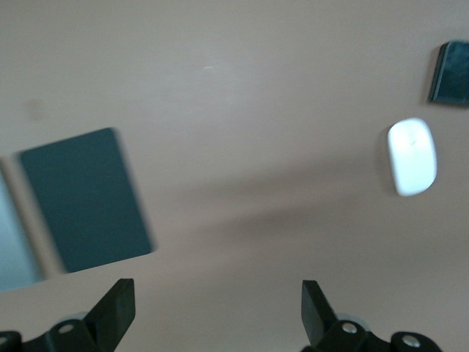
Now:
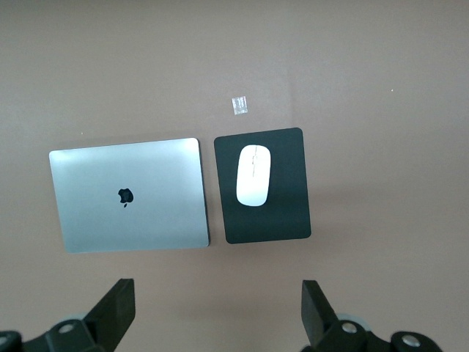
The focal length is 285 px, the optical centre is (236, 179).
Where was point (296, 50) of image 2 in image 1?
[88, 34]
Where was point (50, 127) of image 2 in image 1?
out of view
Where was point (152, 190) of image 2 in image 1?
out of view
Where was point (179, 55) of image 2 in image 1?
out of view
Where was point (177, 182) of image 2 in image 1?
out of view
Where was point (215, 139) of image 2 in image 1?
[20, 155]
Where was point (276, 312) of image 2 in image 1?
[140, 339]
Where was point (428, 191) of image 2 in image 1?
[274, 178]
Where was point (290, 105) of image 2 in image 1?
[97, 102]
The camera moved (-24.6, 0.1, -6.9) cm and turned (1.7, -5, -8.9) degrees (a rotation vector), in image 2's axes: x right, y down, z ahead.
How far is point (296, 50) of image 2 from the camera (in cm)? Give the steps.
In image 1: (88, 34)
Lens distortion: small
With the camera's turn undone = (88, 34) rotated by (-1.7, 5, 8.9) degrees = (142, 31)
Shift in x = 142 - 296 = -154 px
Pixels from centre = 142 - 236 = -94 px
Depth = (focal length · move right - pixels from centre · move ahead) / shift = (285 · (-24.6) - (-94) · (-6.9)) / (-154) = (-7011 - 648.6) / (-154) = -7659.6 / (-154) = 49.7 cm
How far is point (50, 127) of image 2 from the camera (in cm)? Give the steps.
In image 1: out of view, so can't triangulate
Depth by eye ≈ 55.9 cm
